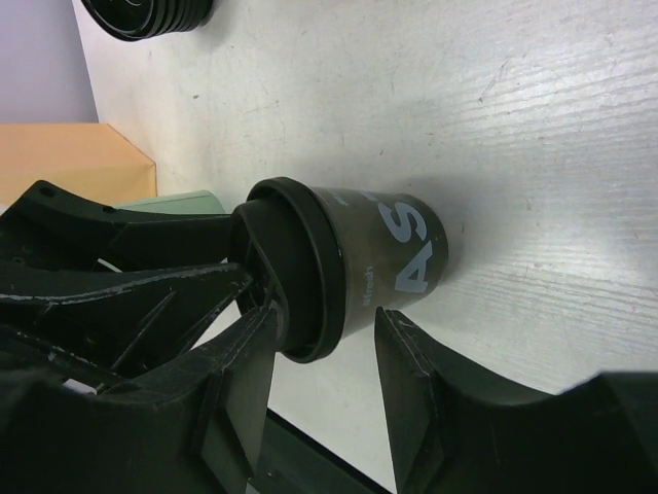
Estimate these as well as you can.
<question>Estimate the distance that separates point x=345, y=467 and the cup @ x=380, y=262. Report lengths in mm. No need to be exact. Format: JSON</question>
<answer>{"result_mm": 274}</answer>
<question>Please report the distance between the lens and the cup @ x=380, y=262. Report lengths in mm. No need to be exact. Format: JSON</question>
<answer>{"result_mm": 179}</answer>
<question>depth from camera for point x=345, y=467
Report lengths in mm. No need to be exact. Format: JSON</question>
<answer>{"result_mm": 370}</answer>
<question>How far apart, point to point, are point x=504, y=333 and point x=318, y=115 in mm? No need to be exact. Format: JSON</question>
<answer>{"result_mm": 191}</answer>
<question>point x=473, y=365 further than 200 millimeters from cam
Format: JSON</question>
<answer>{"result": false}</answer>
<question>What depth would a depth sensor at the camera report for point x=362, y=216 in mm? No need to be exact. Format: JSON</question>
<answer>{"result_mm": 180}</answer>
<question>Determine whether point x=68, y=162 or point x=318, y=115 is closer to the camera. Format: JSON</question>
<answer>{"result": "point x=318, y=115"}</answer>
